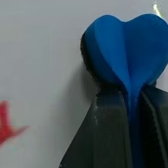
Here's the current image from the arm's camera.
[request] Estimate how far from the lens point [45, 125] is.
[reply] 111 millimeters
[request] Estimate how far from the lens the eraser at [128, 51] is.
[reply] 106 millimeters
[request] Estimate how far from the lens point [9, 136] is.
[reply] 109 millimeters
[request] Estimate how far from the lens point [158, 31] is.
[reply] 107 millimeters
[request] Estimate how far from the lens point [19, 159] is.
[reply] 108 millimeters
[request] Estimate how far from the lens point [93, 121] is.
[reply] 74 millimeters
